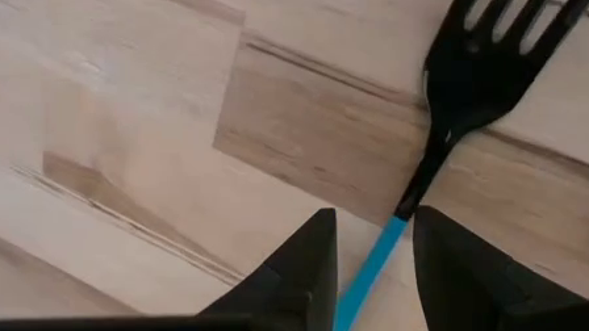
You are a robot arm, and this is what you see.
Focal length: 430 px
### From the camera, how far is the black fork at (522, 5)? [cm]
9.3 cm or so.

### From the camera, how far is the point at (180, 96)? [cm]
13.6 cm or so.

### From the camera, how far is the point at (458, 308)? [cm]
7.2 cm or so.

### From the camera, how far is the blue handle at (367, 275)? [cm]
13.8 cm or so.

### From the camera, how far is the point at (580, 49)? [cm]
9.3 cm or so.

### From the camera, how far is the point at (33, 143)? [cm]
16.8 cm or so.

